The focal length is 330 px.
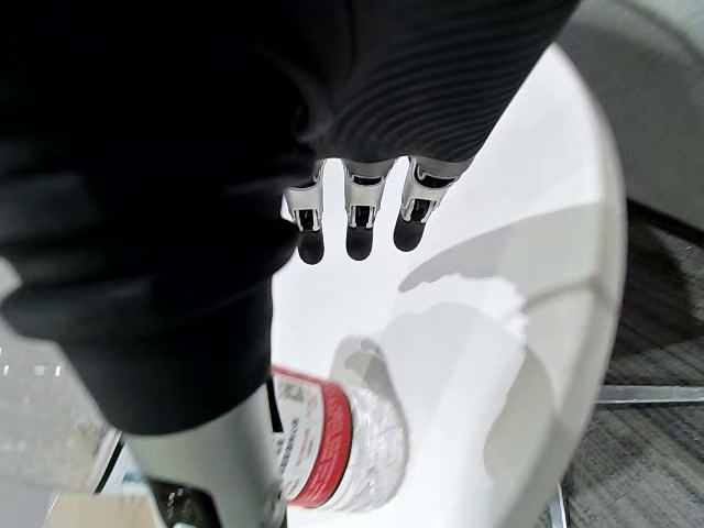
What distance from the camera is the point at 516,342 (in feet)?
0.463

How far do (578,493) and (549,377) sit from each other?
63.2cm

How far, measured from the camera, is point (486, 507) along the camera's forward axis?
0.413 feet

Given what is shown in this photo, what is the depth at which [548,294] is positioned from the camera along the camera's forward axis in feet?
0.454

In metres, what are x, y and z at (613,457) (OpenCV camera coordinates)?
(0.447, 0.295, 0.543)

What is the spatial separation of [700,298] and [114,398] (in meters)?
0.783

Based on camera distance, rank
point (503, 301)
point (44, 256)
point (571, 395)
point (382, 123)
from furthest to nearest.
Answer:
point (503, 301) → point (571, 395) → point (382, 123) → point (44, 256)

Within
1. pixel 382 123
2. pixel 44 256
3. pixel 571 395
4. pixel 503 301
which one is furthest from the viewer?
pixel 503 301

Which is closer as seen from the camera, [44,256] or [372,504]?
[44,256]

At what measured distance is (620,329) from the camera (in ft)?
1.969

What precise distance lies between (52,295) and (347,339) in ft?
0.669

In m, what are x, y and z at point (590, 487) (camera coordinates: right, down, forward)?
(0.414, 0.349, 0.550)

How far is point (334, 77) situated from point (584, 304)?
0.126m

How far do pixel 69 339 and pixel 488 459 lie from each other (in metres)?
0.144

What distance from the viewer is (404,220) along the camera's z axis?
134 millimetres

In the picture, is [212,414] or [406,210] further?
[406,210]

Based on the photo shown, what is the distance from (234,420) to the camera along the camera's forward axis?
0.066 m

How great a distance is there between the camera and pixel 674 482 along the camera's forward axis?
1.562ft

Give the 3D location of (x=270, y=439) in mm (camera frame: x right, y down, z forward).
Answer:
(-17, 38, 79)

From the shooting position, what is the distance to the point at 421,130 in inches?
2.74

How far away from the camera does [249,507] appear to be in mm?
74

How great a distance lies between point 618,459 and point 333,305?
59.3 centimetres

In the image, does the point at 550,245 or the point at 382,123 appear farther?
the point at 550,245
